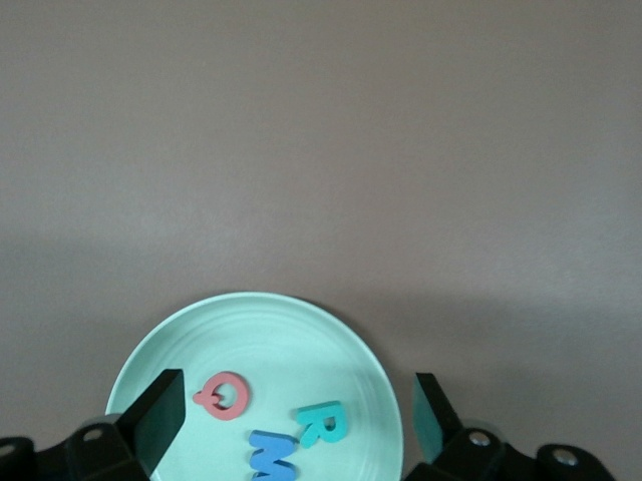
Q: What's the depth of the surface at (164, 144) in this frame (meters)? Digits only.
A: 0.296
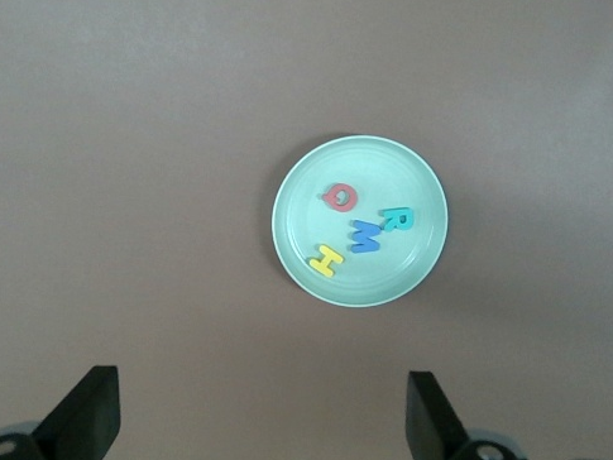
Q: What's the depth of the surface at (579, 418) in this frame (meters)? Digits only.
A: 0.661
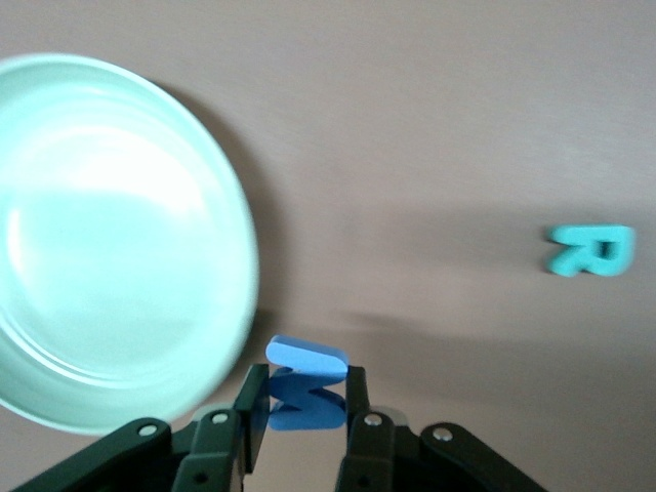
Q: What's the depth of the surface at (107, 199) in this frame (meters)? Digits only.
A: 0.220
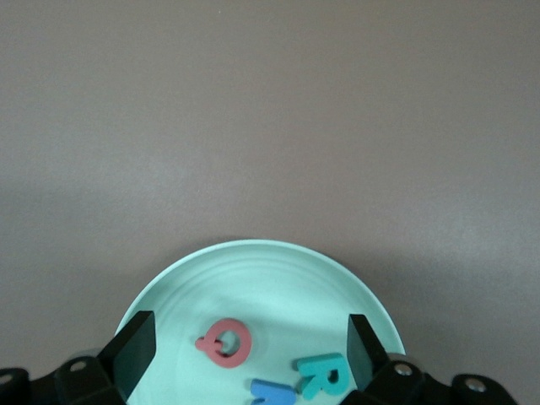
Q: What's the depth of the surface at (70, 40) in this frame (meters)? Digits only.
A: 0.254
